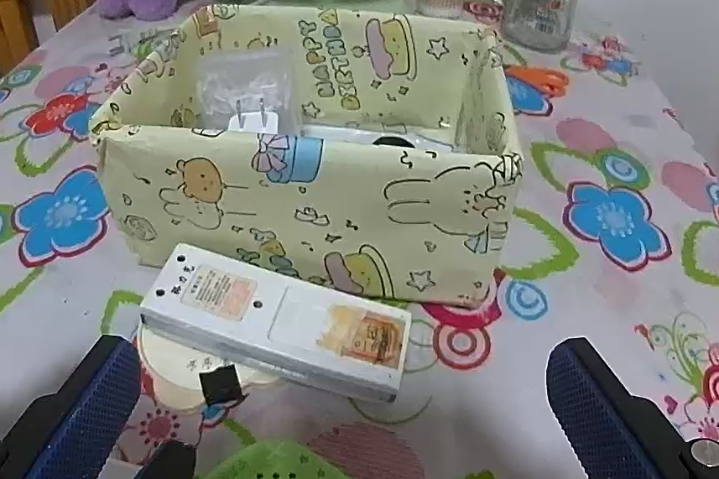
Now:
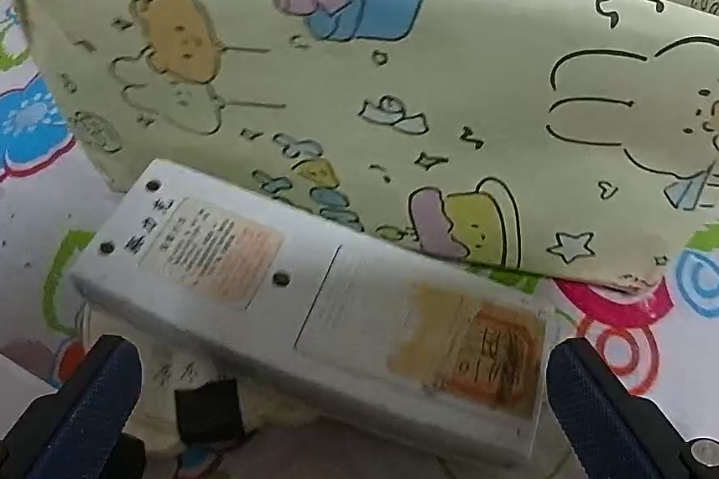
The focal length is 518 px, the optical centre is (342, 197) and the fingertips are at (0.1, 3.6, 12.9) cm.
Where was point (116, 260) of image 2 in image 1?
[166, 299]
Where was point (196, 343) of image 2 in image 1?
[215, 340]
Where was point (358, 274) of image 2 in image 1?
[298, 301]
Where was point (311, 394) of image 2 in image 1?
[277, 361]
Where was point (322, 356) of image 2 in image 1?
[282, 342]
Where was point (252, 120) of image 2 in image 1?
[238, 221]
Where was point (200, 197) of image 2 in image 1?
[209, 264]
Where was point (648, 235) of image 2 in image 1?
[463, 269]
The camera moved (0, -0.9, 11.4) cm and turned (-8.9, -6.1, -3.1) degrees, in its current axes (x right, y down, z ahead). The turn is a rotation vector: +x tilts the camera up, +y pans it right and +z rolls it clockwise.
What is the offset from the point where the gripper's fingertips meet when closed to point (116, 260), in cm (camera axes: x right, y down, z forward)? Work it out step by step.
Same point in image 1: (166, 299)
Lens distortion: significant, but it mostly cancels in the depth
With the camera's turn undone = (166, 299) rotated by (8.9, 6.1, 3.1) degrees = (225, 208)
Parallax in x = 225 - 116 = 109 px
Pixels from centre = 225 - 342 = -117 px
Depth = (focal length * move right - pixels from centre * move ahead) / parallax = (518 * 0 - (-117) * 11.4) / 109 = (0 - (-1333.8)) / 109 = 1333.8 / 109 = 12.2 cm
Right of the camera ~ -5.7 cm
Down from the camera ~ 1.6 cm
From the fingertips = (right, down, depth) - fingertips = (-5.7, 1.6, 12.2) - (0.1, 3.6, 12.9) = (-5.8, -2.0, -0.7) cm
Would closing now pinch that exact spot? no
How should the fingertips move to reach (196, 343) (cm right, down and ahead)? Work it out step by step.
Same point in image 1: (215, 340)
Lens distortion: small
With the camera's turn undone = (215, 340) rotated by (8.9, 6.1, 3.1) degrees = (270, 249)
Parallax in y = 249 - 343 = -94 px
Pixels from centre = 249 - 197 = 52 px
Depth = (focal length * move down - pixels from centre * move ahead) / parallax = (518 * (-0.9) - 52 * 11.4) / (-94) = (-466.2 - 592.8) / (-94) = -1059 / (-94) = 11.3 cm
Right of the camera ~ -3.4 cm
Down from the camera ~ 3.4 cm
From the fingertips = (right, down, depth) - fingertips = (-3.4, 3.4, 11.3) - (0.1, 3.6, 12.9) = (-3.5, -0.2, -1.6) cm
Would closing now pinch that exact spot? maybe
